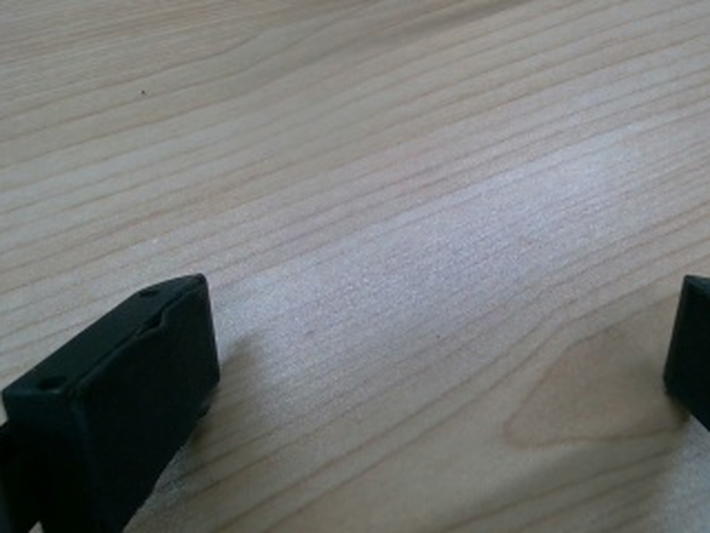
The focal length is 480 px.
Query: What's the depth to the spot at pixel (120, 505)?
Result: 6.4 centimeters.
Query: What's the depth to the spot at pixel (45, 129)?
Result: 13.5 centimeters.
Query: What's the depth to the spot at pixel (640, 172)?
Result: 11.7 centimeters.
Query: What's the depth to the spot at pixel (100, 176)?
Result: 12.7 centimeters.
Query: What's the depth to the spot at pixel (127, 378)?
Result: 6.5 centimeters.
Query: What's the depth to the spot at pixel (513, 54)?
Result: 13.8 centimeters.
